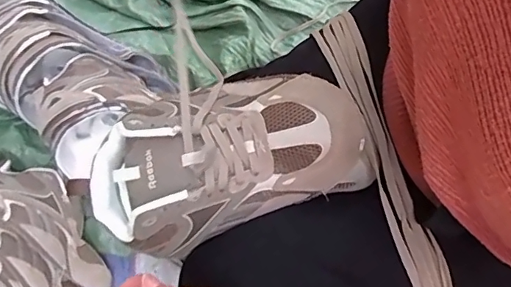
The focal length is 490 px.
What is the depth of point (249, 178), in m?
0.413
